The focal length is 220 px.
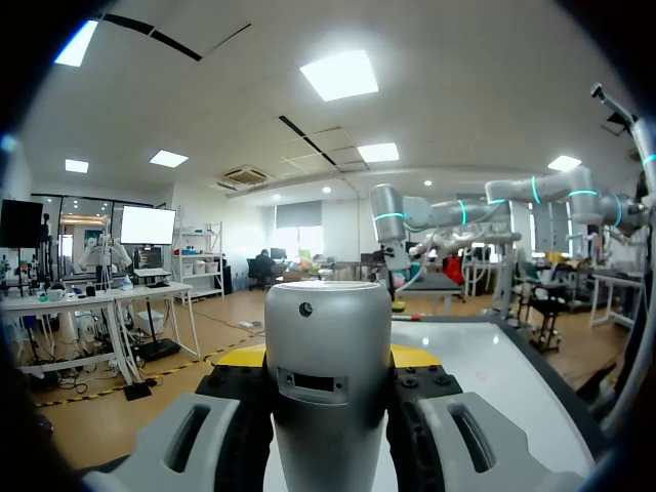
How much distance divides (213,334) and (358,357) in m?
2.880

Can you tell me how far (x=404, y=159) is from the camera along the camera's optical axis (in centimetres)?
340.4

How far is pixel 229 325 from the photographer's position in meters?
2.715

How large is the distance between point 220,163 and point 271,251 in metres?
2.828

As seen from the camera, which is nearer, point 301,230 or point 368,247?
point 368,247

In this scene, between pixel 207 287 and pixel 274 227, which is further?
pixel 274 227

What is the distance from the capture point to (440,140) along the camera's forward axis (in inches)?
102.66

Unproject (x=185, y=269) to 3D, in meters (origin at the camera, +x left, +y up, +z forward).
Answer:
(3.018, -0.313, 3.682)

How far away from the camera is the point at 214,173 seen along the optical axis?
3.658m

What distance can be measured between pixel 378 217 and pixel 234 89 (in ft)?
6.750

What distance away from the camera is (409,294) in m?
1.583

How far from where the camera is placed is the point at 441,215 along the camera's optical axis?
71.7 centimetres

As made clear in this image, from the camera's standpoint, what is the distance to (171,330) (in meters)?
2.183

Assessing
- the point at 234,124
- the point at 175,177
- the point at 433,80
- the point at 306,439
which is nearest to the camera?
the point at 306,439

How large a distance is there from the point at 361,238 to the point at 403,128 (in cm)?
297.2

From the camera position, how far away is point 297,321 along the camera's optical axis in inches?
2.91

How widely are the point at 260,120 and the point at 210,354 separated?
270.4 cm

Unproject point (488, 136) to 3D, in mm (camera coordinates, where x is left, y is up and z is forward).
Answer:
(-2193, 1652, 2145)

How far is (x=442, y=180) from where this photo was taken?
3.942 m

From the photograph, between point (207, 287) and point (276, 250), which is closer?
point (207, 287)

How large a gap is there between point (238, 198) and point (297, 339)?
5.750 metres

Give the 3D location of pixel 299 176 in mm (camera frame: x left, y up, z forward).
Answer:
(712, 1648, 4412)

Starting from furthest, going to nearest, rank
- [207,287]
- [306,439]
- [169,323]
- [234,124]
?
[207,287] → [169,323] → [234,124] → [306,439]
